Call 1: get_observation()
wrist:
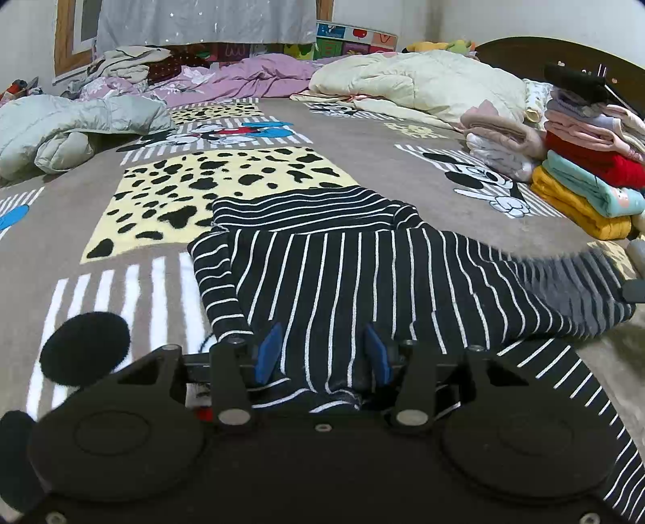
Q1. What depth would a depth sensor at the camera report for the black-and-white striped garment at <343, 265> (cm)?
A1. Around 18.7 centimeters

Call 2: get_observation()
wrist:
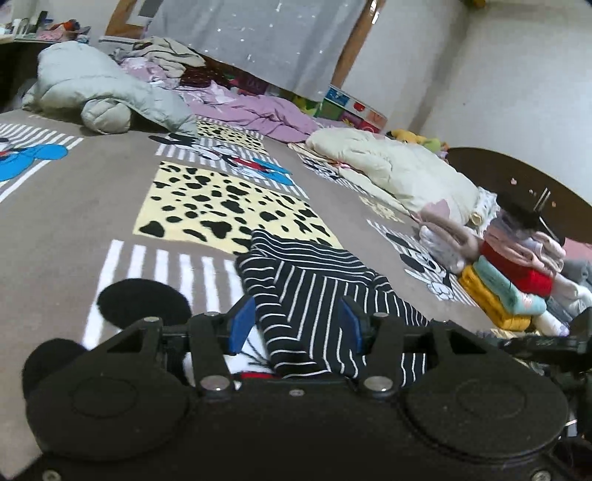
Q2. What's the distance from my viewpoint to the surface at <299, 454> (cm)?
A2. Around 3.9 centimeters

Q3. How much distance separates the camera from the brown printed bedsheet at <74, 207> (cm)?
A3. Around 23.0 centimeters

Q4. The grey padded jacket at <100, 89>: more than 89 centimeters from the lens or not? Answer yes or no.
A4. No

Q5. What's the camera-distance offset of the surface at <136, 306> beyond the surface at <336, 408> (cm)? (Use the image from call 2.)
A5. Around 12.8 centimeters

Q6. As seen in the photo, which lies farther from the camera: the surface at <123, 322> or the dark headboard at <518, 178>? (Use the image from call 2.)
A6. The dark headboard at <518, 178>

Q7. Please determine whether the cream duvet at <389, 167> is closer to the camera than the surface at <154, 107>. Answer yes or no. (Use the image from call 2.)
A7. No

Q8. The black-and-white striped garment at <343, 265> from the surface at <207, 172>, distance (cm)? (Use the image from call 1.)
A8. Around 26.7 centimeters

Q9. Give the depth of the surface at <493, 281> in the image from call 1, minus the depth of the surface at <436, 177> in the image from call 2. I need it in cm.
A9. -83.2 centimeters

